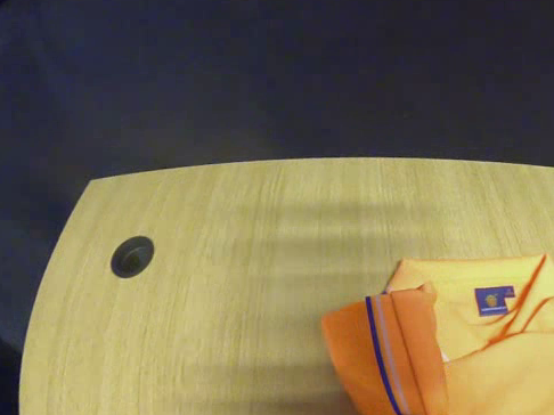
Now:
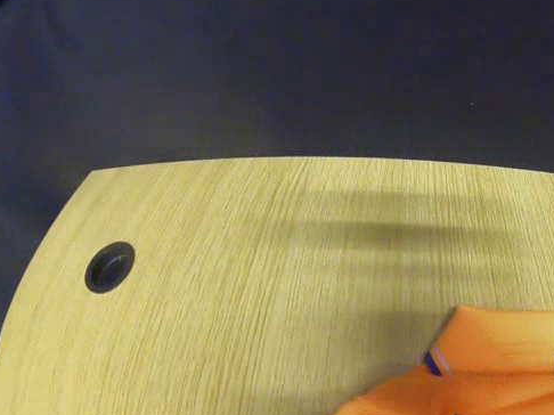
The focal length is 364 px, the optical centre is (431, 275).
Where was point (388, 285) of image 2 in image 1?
[363, 251]
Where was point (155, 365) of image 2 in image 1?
[183, 330]
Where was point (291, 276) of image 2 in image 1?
[288, 250]
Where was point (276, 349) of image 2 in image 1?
[284, 304]
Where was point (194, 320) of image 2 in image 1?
[213, 291]
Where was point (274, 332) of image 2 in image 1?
[281, 292]
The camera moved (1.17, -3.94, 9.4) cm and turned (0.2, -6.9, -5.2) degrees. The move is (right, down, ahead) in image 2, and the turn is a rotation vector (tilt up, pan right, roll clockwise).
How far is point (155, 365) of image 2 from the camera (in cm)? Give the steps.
Same point in image 1: (183, 330)
Lens distortion: too large to triangulate
Depth by eye: about 21.6 cm
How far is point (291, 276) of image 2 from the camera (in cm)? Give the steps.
Same point in image 1: (288, 250)
Lens distortion: too large to triangulate
Depth by eye: about 27.6 cm
